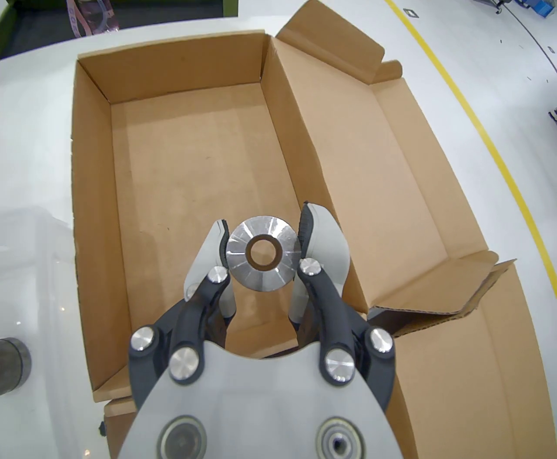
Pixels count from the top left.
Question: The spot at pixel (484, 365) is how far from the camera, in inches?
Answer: 8.5 in

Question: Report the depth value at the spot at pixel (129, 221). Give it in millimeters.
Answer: 226 mm

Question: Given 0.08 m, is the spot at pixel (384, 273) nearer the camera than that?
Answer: no

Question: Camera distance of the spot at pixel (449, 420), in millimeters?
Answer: 162 mm

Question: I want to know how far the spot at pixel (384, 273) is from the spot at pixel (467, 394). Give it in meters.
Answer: 0.163 m

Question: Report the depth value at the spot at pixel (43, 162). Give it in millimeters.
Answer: 237 mm

